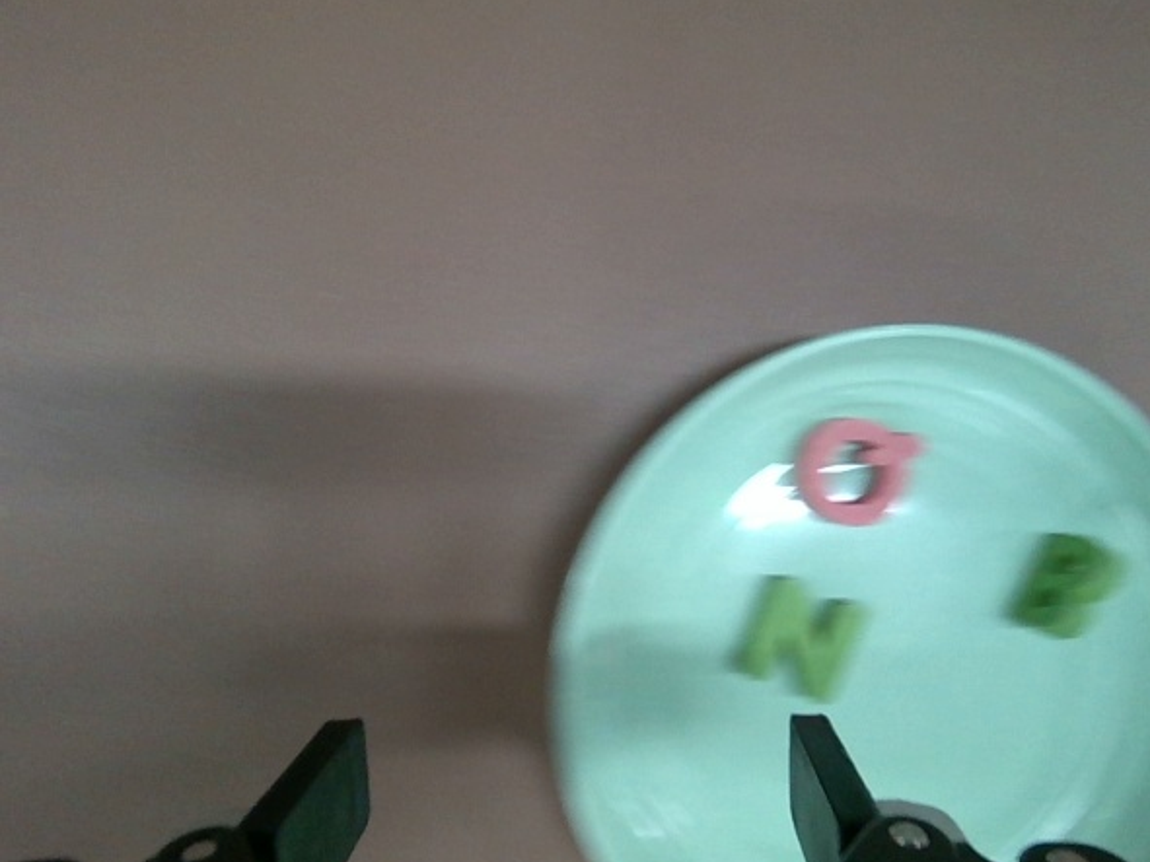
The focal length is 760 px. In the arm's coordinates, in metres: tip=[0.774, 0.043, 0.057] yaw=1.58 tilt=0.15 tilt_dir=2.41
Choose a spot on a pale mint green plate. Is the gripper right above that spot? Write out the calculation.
Pale mint green plate: at (1096, 738)
Where the gripper would land: (572, 681)
Error right in the image ≈ 0.159 m
Error up in the image ≈ -0.028 m
Image right, in the arm's axes = (cos(yaw), sin(yaw)) = (cos(1.58), sin(1.58)) = (-0.009, 1.000)
Image up, in the arm's axes = (-sin(yaw), cos(yaw)) = (-1.000, -0.009)
Move = error right × image right + error up × image up = 0.159 × (-0.009, 1.000) + (-0.028) × (-1.000, -0.009) = (0.027, 0.159) m
Goal = tip + move = (0.774, 0.043) + (0.027, 0.159) = (0.801, 0.202) m
Distance to move = √(0.027² + 0.159²) = 0.161 m
Lined up (within 0.02 m)? 0.161 ≥ 0.02, so no
